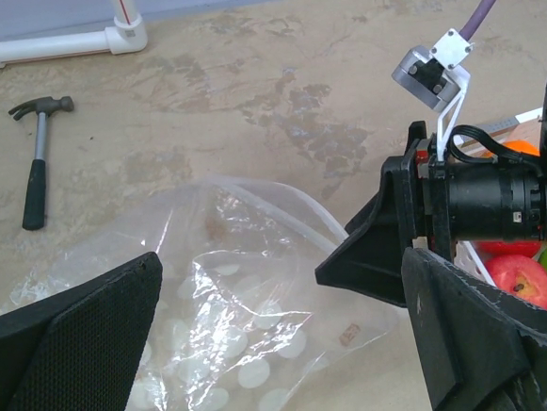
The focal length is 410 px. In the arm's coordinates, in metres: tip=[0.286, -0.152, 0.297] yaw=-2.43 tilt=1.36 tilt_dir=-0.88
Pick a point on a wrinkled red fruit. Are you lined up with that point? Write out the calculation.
Wrinkled red fruit: at (521, 276)
Going straight down, the gripper lands at: (268, 356)
Gap right in the image: about 0.240 m
Gap up in the image: about 0.065 m
Image right, in the arm's axes = (cos(yaw), sin(yaw)) = (cos(-2.43), sin(-2.43)) = (-0.757, -0.653)
Image up, in the arm's axes = (-sin(yaw), cos(yaw)) = (0.653, -0.757)
Move = gap right * image right + gap up * image up = 0.240 * (-0.757, -0.653) + 0.065 * (0.653, -0.757) = (-0.139, -0.206) m
Goal = tip + move = (0.286, -0.152) + (-0.139, -0.206) = (0.147, -0.358) m
Length of the move = sqrt((-0.139)^2 + (-0.206)^2) = 0.249 m
Lined up (within 0.02 m)? 0.249 >= 0.02, so no
